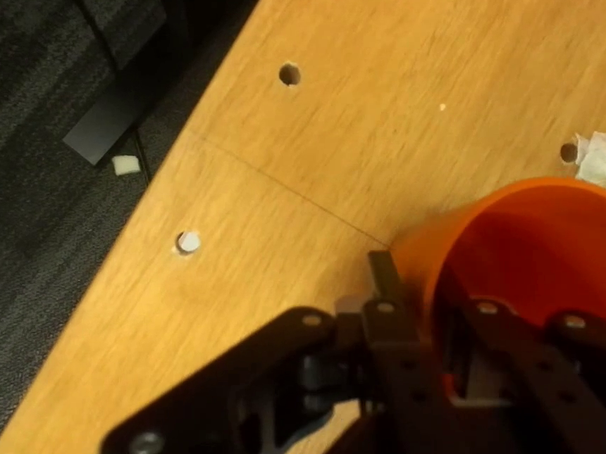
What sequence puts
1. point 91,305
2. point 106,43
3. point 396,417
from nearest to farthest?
point 396,417
point 91,305
point 106,43

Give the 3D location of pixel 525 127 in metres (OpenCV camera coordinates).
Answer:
(0.100, -0.045, 0.230)

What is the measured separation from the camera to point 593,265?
0.172m

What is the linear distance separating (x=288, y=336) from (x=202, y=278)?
4.09 inches

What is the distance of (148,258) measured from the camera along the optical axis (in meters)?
0.206

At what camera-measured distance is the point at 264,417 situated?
0.102m

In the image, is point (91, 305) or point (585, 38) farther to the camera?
point (585, 38)

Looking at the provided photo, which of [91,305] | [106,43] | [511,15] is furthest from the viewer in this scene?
[106,43]

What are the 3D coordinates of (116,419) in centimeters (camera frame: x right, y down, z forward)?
(-7.4, 7.7, 20.8)

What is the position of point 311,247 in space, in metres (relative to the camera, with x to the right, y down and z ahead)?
(0.004, 0.009, 0.217)

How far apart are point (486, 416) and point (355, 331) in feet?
0.129

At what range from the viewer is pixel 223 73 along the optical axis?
0.678 ft

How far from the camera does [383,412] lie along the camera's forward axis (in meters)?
0.086

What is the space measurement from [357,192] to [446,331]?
0.093 meters

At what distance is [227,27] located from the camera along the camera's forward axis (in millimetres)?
911

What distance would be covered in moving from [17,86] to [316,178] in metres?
0.868

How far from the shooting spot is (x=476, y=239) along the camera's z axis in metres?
0.220

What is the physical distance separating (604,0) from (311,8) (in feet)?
0.450

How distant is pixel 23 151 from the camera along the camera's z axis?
0.895 m

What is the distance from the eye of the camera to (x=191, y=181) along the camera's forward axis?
20.7 cm

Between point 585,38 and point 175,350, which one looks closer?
point 175,350

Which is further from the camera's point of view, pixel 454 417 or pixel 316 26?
pixel 316 26

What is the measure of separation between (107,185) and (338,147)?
772 millimetres
